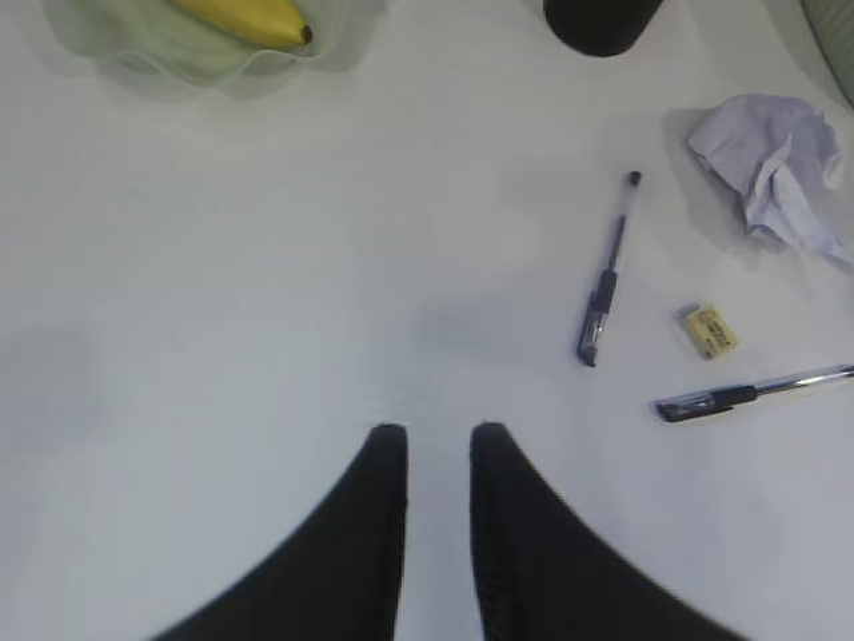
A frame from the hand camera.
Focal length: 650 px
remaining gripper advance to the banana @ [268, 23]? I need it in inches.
About 13.6 in.
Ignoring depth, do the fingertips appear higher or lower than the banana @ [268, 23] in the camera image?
The fingertips are lower in the camera image.
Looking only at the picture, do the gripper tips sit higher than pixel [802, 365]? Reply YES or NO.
NO.
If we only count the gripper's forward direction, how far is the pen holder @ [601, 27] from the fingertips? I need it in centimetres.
Still 41.7 cm.
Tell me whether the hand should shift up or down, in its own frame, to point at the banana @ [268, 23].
It's up in the gripper's frame.
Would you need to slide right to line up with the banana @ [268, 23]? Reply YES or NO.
NO
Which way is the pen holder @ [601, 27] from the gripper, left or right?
Confirmed: right.
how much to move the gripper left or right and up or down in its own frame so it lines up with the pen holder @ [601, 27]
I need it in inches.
You'd move 4.7 in right and 3.3 in up.
